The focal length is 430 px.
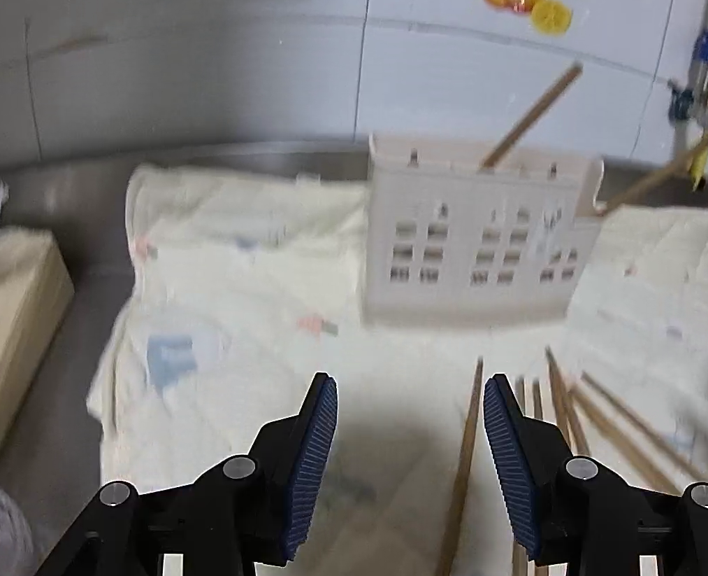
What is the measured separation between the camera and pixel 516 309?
34.2 centimetres

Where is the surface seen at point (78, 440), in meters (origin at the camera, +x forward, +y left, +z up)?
(0.251, 0.203, -0.109)

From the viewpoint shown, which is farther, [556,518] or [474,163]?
[474,163]

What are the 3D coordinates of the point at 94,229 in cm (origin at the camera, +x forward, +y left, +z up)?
(37.1, 26.1, 5.5)

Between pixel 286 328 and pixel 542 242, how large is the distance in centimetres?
20.9

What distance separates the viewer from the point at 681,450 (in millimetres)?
242

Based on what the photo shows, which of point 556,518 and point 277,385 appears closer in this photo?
point 556,518

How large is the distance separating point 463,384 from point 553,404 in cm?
7.1

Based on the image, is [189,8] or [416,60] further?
[416,60]

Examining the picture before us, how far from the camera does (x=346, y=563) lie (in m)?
0.200

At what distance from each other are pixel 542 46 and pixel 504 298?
0.247 metres

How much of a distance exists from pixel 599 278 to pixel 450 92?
254 mm

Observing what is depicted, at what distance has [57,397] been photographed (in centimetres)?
27.6

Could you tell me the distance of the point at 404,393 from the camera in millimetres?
297

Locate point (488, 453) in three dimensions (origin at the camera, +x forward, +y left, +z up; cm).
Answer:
(25.8, -8.5, -11.0)

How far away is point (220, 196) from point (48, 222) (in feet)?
0.668

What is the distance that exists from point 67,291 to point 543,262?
43.4cm

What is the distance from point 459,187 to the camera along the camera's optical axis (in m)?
0.267

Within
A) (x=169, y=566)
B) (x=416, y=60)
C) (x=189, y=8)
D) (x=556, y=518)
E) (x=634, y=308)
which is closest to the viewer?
(x=556, y=518)

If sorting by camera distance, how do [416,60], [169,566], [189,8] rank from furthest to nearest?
[416,60] → [189,8] → [169,566]

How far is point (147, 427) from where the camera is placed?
0.255 metres

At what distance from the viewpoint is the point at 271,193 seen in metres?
0.354

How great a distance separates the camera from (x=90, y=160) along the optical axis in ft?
1.092
